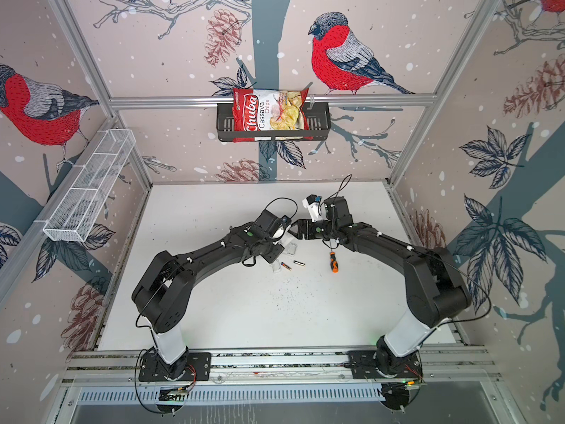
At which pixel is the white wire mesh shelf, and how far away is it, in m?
(74, 217), 0.718 m
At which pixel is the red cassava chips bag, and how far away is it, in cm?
(254, 109), 88.5 cm
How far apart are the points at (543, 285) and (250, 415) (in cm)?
78.6
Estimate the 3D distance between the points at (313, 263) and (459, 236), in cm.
49.2
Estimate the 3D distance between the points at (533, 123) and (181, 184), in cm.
120.9
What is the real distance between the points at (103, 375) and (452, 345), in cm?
106.3
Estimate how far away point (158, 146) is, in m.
1.12
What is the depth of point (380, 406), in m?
0.69
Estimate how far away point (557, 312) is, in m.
0.58
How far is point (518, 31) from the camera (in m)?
0.66
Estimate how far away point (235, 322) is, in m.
0.84
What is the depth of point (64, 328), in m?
0.75
